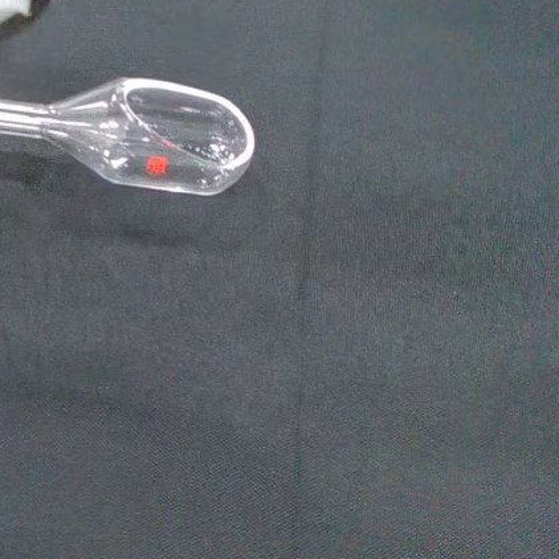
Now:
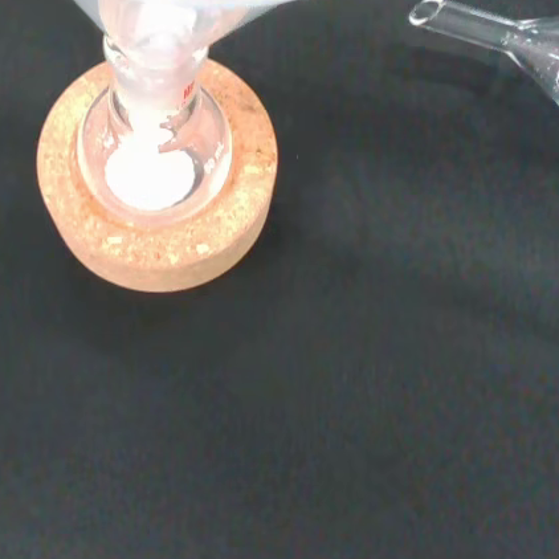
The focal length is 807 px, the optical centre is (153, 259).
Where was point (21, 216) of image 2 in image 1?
out of view
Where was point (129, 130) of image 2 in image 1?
out of view
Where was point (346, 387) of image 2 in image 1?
out of view
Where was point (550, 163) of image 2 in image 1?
[106, 236]
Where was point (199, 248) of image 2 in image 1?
out of view
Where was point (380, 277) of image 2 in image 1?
out of view
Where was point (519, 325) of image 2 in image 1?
[82, 403]
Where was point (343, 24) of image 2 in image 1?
out of view
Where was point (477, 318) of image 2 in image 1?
[35, 405]
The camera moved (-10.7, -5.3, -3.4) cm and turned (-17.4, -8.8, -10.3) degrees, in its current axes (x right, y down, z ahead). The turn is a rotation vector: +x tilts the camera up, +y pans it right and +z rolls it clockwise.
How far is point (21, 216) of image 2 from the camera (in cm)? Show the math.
Same point in image 1: out of view, so can't triangulate
Depth by eye ~ 29.1 cm
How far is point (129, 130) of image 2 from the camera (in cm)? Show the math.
Same point in image 1: out of view, so can't triangulate
Depth by eye ~ 23.8 cm
